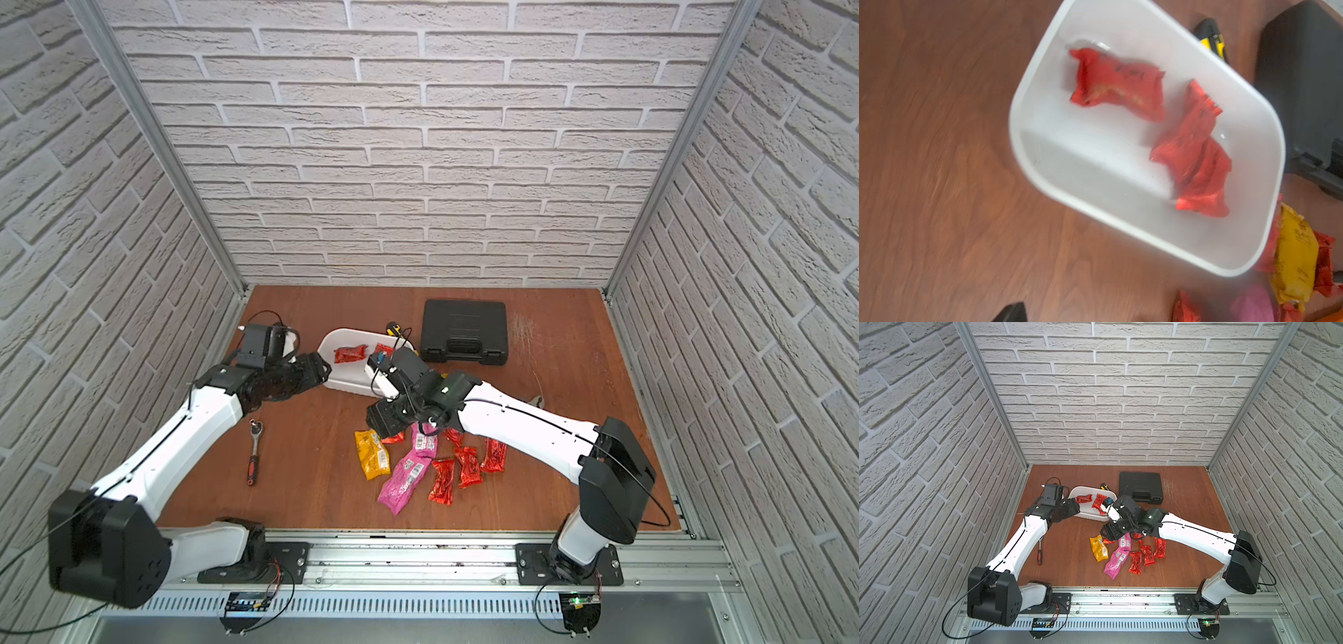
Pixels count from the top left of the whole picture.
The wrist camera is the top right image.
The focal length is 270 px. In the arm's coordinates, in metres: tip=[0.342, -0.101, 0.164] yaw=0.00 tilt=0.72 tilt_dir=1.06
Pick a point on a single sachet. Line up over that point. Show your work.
Single sachet: at (1116, 82)
Where the gripper would land: (1048, 245)
Gap right in the picture ≈ 0.045 m
Gap up in the picture ≈ 0.130 m
Picture right, in the arm's axes = (cos(yaw), sin(yaw)) = (cos(0.00), sin(0.00)) = (1.000, 0.000)
Picture up, in the arm's axes = (-sin(yaw), cos(yaw)) = (0.000, 1.000)
Move = gap right × picture right + gap up × picture up = 0.045 × (1.000, 0.000) + 0.130 × (0.000, 1.000) = (0.045, 0.130) m
Goal = tip + move = (0.342, -0.101) + (0.045, 0.130) = (0.387, 0.029) m
Length of the move = √(0.045² + 0.130²) = 0.138 m
Lined up to begin with (within 0.02 m)? 0.138 ≥ 0.02, so no
